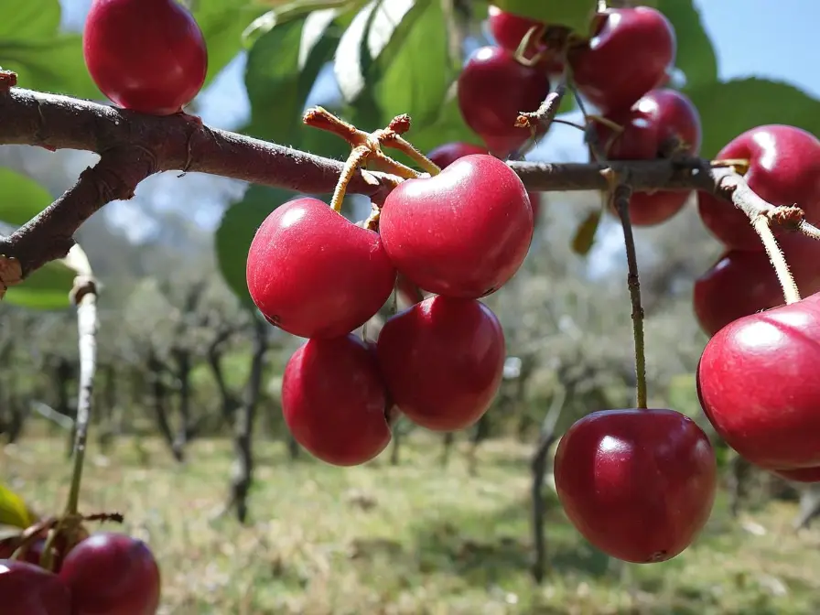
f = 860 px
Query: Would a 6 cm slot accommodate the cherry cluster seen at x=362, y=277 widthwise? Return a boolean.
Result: True
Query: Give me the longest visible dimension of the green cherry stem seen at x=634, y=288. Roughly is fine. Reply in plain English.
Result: Somewhere around 3 cm.
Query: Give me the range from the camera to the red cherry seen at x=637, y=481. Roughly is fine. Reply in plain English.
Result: I'd estimate 12 cm.
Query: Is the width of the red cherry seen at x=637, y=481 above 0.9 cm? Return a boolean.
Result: True
